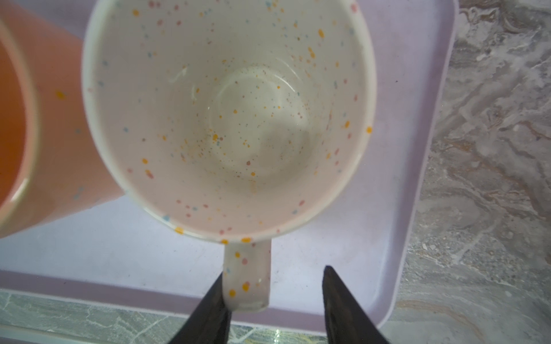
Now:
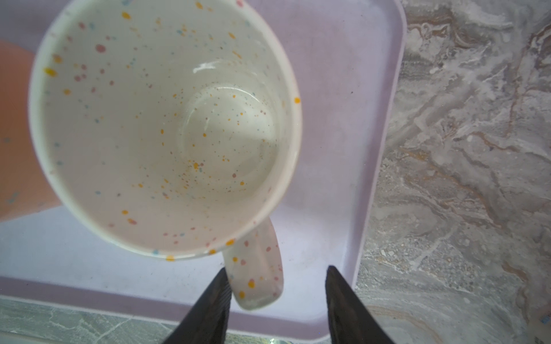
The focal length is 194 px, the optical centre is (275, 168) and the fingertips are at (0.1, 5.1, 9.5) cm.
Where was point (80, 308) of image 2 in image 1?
[116, 306]
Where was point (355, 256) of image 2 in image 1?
[400, 251]
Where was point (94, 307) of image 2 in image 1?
[131, 304]
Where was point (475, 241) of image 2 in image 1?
[518, 234]
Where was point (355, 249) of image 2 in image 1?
[399, 245]
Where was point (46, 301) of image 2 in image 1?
[82, 299]
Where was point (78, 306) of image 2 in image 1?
[115, 304]
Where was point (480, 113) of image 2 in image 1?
[527, 102]
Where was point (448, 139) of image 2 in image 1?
[493, 129]
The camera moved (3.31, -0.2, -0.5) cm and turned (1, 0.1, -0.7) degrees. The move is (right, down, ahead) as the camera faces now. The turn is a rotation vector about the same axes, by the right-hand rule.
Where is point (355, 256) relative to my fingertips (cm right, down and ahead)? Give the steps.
In image 1: (400, 251)
Lens distortion: small
With the camera's turn undone = (400, 251) rotated by (-1, -0.1, 0.7) degrees = (399, 256)
Disparity in x = 399 - 355 = 44 px
Pixels from centre = 399 - 275 = 124 px
Depth = (focal length * move right - pixels from centre * move ahead) / disparity = (194 * 3.31 - 124 * (-0.5)) / 44 = (642.14 - (-62)) / 44 = 704.14 / 44 = 16.0 cm
Right of the camera ~ 6.6 cm
Down from the camera ~ 6.7 cm
From the fingertips = (right, down, depth) - fingertips = (6.6, 6.7, 16.0) - (0.1, 5.1, 9.5) = (6.5, 1.6, 6.5) cm
Would the fingertips close on that exact spot? no
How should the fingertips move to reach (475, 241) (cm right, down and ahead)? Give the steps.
In image 1: (518, 234)
Lens distortion: small
With the camera's turn undone = (518, 234) rotated by (-1, -0.1, 0.7) degrees = (518, 241)
Disparity in x = 518 - 475 = 43 px
Pixels from centre = 518 - 275 = 243 px
Depth = (focal length * move right - pixels from centre * move ahead) / disparity = (194 * 3.31 - 243 * (-0.5)) / 43 = (642.14 - (-121.5)) / 43 = 763.64 / 43 = 17.8 cm
Right of the camera ~ 18.4 cm
Down from the camera ~ 6.3 cm
From the fingertips = (right, down, depth) - fingertips = (18.4, 6.3, 17.8) - (0.1, 5.1, 9.5) = (18.3, 1.2, 8.3) cm
Would the fingertips close on that exact spot? no
